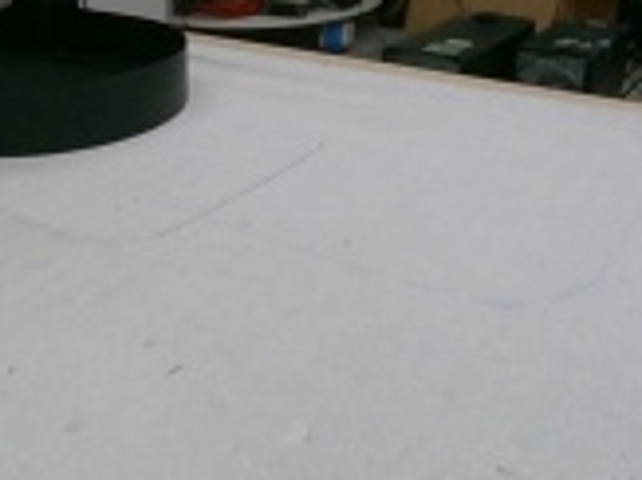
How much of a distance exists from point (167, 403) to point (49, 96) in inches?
7.54

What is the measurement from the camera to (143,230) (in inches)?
11.87

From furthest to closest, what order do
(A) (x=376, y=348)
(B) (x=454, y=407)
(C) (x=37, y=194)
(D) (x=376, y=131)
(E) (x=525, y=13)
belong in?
(E) (x=525, y=13)
(D) (x=376, y=131)
(C) (x=37, y=194)
(A) (x=376, y=348)
(B) (x=454, y=407)

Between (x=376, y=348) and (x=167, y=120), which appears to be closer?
(x=376, y=348)

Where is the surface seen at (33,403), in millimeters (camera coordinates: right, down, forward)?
(-73, 41, 213)

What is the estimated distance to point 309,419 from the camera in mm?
212

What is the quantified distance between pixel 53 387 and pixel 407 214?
149 millimetres

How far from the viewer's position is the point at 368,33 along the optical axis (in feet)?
10.74

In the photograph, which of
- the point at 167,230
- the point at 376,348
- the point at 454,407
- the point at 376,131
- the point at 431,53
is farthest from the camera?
the point at 431,53

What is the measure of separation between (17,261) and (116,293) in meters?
0.04

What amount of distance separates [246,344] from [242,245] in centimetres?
6.0

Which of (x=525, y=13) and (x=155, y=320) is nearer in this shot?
(x=155, y=320)

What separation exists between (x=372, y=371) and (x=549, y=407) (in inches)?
1.71

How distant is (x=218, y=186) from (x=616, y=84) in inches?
68.54

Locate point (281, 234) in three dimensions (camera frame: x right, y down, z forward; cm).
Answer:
(-1.4, -0.2, 30.1)

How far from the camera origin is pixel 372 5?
10.716 ft

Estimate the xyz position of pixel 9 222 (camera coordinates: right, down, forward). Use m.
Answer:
(-0.115, -0.006, 0.306)

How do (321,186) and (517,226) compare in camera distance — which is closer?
(517,226)

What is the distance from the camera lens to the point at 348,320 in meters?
0.25

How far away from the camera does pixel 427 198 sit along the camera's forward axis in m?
0.33

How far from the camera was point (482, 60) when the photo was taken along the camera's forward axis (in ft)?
5.50

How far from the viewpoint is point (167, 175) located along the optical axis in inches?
13.75

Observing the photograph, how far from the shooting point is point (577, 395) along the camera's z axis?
0.737 ft
